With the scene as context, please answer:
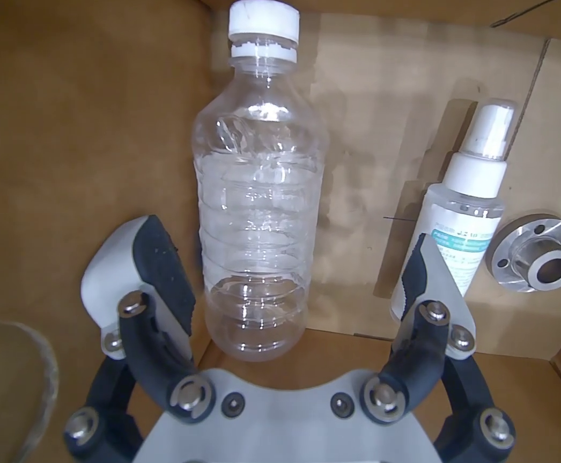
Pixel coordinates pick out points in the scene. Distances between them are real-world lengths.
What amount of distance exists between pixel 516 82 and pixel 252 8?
141 millimetres

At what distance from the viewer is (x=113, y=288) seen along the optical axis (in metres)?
0.081

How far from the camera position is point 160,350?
2.75 inches

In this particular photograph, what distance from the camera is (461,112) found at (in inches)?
5.25

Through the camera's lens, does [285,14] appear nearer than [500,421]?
No

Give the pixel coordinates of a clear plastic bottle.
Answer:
(259, 180)

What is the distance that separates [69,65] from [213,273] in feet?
0.344

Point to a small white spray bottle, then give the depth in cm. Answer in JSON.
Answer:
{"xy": [470, 196], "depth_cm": 12.6}

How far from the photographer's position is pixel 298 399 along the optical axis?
0.058 m

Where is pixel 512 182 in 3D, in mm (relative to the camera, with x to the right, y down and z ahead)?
(142, -30, 144)

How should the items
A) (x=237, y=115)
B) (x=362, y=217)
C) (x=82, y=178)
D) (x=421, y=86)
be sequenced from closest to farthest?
(x=82, y=178)
(x=237, y=115)
(x=421, y=86)
(x=362, y=217)

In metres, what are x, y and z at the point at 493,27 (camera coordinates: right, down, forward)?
(0.105, -0.101, 0.110)

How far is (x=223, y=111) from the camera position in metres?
0.110

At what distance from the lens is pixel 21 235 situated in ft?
0.214

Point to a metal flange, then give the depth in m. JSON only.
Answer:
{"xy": [537, 259], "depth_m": 0.140}

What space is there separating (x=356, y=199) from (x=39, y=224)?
152 millimetres

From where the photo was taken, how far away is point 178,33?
107 millimetres

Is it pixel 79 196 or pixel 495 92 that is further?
pixel 495 92

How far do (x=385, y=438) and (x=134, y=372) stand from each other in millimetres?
63

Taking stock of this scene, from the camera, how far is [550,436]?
5.77 inches
